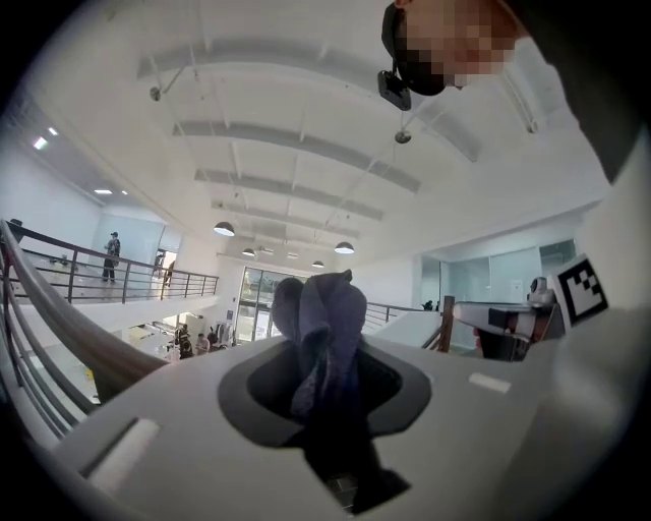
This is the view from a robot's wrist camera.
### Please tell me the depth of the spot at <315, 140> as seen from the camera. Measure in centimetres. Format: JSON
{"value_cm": 182.0}

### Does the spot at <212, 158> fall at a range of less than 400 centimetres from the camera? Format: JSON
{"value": true}

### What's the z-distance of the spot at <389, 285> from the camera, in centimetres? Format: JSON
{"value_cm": 305.4}

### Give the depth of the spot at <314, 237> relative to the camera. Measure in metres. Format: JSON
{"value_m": 4.758}

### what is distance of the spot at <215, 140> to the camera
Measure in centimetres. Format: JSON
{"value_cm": 173.9}

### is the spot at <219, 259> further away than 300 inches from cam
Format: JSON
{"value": false}

